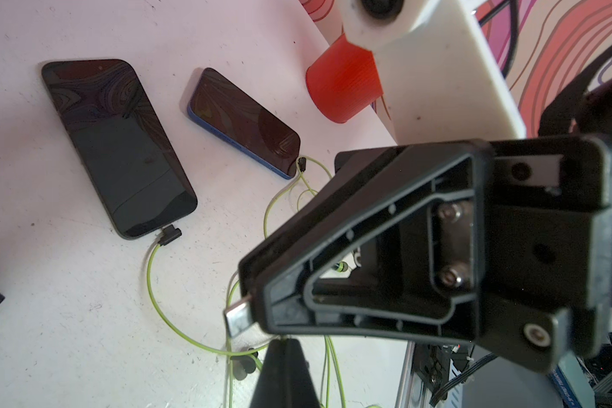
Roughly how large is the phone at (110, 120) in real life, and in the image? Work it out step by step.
Physical span: about 14.9 cm
Edges: (80, 60), (162, 226)
Span in the image = sqrt((162 - 80)^2 + (226 - 60)^2) = 185 px
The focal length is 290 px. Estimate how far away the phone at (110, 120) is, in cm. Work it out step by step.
Distance from the camera = focal length * physical span / span in the image = 290 * 14.9 / 185 = 23.4 cm
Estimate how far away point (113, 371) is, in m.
0.193
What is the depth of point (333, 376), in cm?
30.0
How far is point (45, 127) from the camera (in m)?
0.217
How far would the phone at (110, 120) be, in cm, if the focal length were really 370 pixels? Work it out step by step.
Distance from the camera = focal length * physical span / span in the image = 370 * 14.9 / 185 = 29.8 cm
